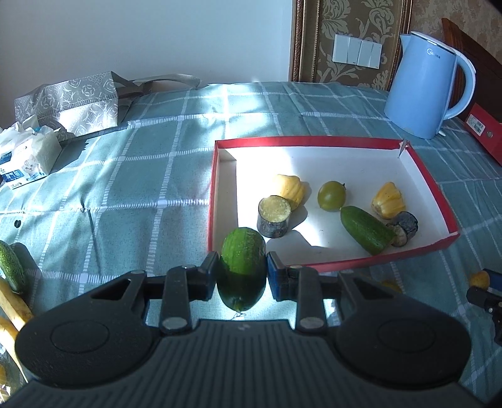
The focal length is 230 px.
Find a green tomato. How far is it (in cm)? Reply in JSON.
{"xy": [332, 194], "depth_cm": 25.1}
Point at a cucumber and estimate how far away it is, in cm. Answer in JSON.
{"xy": [370, 233], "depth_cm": 21.7}
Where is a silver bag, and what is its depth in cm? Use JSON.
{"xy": [86, 105], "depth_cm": 37.5}
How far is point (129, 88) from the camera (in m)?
0.455
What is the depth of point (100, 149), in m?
0.369
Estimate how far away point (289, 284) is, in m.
0.095
